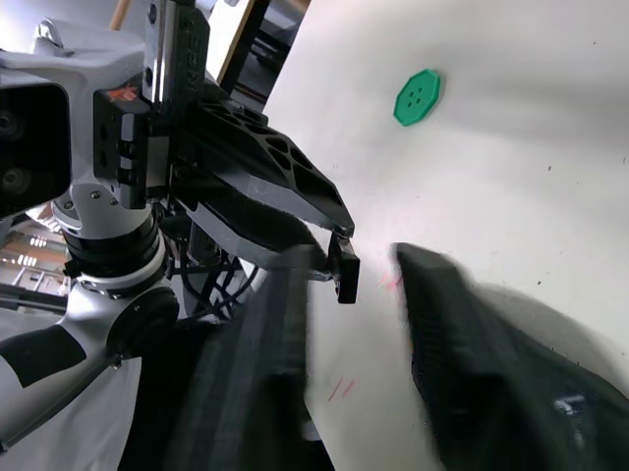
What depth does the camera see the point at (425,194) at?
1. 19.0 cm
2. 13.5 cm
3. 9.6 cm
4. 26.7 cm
4
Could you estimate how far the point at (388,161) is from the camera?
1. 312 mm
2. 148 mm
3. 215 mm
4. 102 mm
1
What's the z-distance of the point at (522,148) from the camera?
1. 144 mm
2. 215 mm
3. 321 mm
2
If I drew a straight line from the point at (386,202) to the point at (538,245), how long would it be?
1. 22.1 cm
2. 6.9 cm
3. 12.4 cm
3
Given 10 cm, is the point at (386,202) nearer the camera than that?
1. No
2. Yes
1
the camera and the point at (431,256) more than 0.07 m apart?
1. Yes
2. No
1
